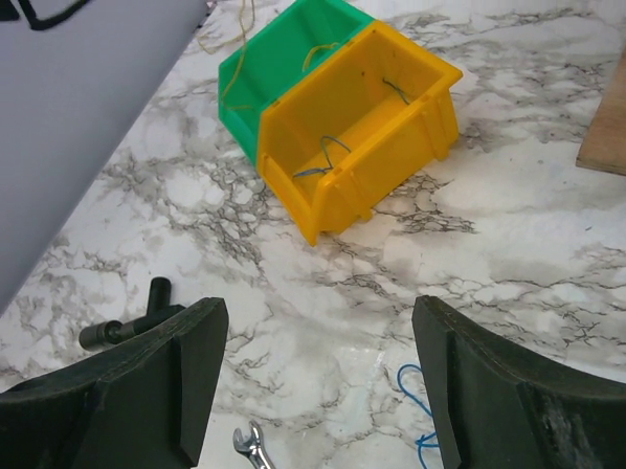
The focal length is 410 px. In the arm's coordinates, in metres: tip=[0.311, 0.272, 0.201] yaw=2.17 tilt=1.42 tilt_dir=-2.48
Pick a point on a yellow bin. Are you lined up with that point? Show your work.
Yellow bin: at (354, 127)
Going straight down, the gripper lands at: (425, 400)
Error right in the image ~ -0.037 m
Error up in the image ~ 0.276 m
Image right, in the arm's axes = (cos(yaw), sin(yaw)) = (cos(2.17), sin(2.17)) = (-0.564, 0.826)
Image up, in the arm's axes = (-sin(yaw), cos(yaw)) = (-0.826, -0.564)
Move = error right * image right + error up * image up = -0.037 * (-0.564, 0.826) + 0.276 * (-0.826, -0.564) = (-0.207, -0.186) m
Target = tip + move = (0.311, 0.272) + (-0.207, -0.186) = (0.104, 0.086) m
Length of the move = sqrt((-0.207)**2 + (-0.186)**2) = 0.278 m
Lined up (within 0.02 m)? 0.278 >= 0.02, so no
